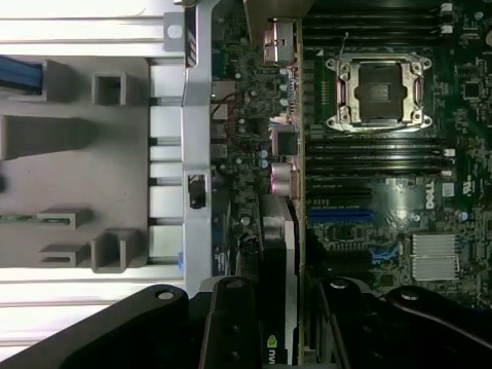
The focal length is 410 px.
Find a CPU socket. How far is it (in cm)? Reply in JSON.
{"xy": [379, 94], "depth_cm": 38.5}
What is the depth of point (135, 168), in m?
0.398
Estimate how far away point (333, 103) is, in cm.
38.6
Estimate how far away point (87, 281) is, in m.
0.404
